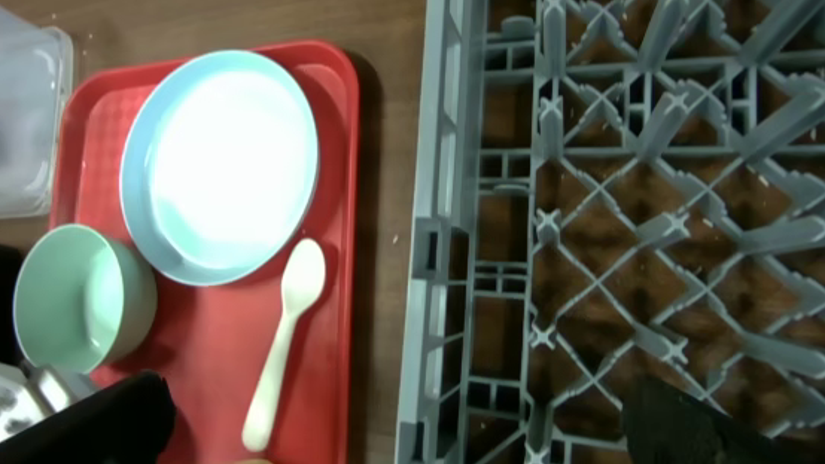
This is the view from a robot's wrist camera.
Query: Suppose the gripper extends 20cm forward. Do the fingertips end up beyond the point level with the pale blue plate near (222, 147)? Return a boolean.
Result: false
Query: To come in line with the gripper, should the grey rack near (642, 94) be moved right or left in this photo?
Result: left
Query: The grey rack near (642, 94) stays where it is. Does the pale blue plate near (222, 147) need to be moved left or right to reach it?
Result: right
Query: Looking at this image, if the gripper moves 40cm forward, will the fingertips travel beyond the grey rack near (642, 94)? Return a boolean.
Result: true
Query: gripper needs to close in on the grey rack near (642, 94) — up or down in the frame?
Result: up
